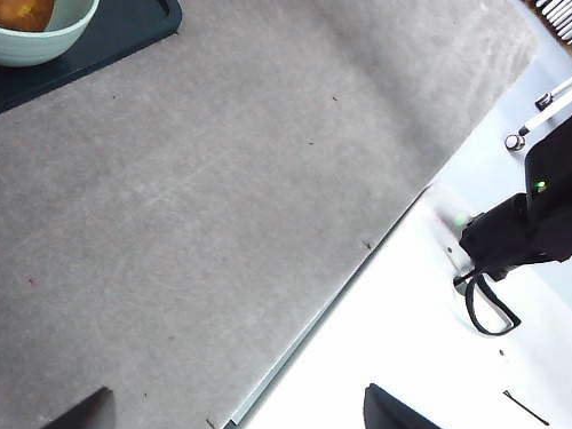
For the jaws to point directly at the bowl at pixel <16, 47>, the camera frame direction is up.
Centering the tool tip on the bowl at pixel <16, 47> calls for a sideways translation of 14 cm to the left.
Along the gripper's pointing direction, the bowl at pixel <16, 47> lies ahead of the fingertips by 24 cm.
